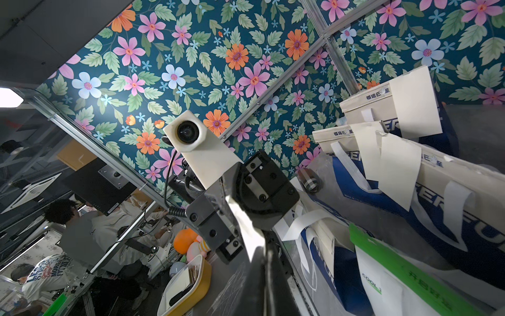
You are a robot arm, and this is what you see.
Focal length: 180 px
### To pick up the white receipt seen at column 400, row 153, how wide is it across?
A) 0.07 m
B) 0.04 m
A

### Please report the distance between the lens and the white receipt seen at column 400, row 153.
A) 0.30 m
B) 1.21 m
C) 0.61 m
A

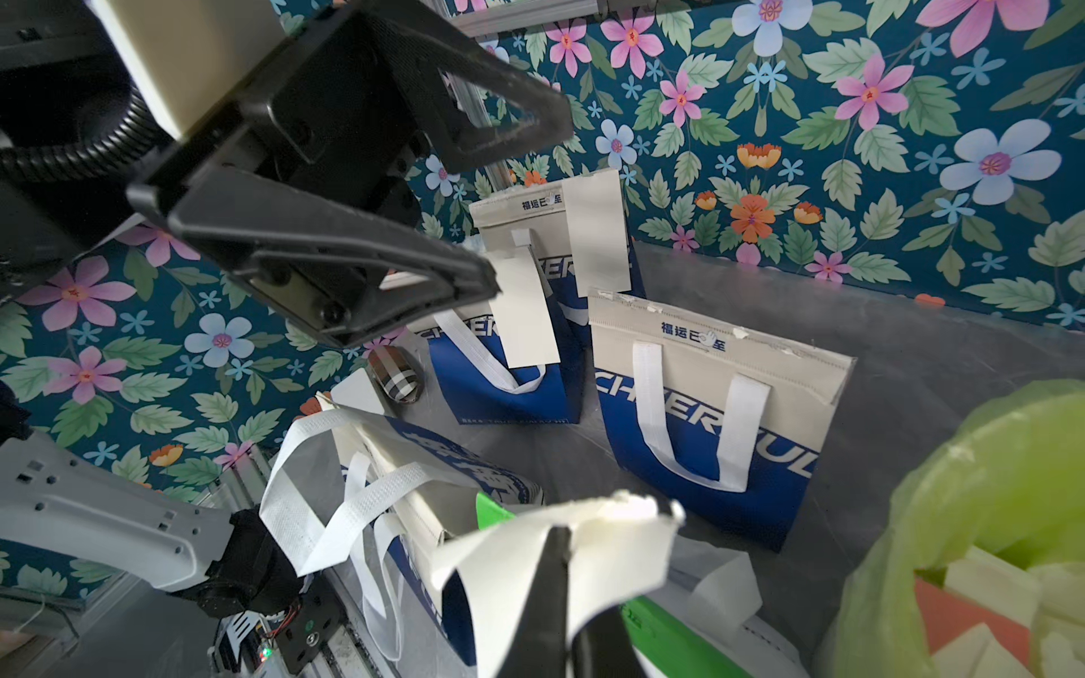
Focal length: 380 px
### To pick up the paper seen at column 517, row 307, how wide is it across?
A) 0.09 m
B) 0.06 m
B

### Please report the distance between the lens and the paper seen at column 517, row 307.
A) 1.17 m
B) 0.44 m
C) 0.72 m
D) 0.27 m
B

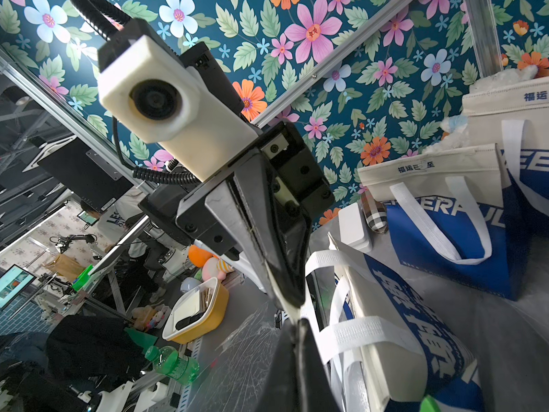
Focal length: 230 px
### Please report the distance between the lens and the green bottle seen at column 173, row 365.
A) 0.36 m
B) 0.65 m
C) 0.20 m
B

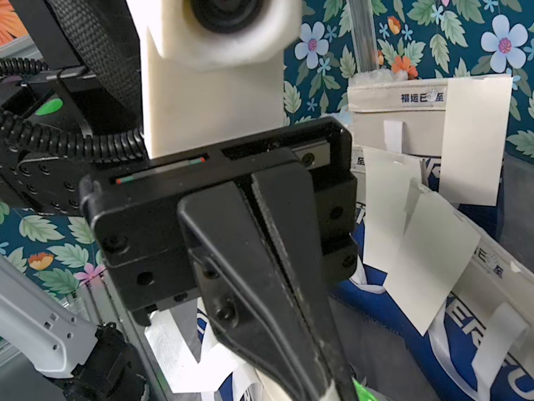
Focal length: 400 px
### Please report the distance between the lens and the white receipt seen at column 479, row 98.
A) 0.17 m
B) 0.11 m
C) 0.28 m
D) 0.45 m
D

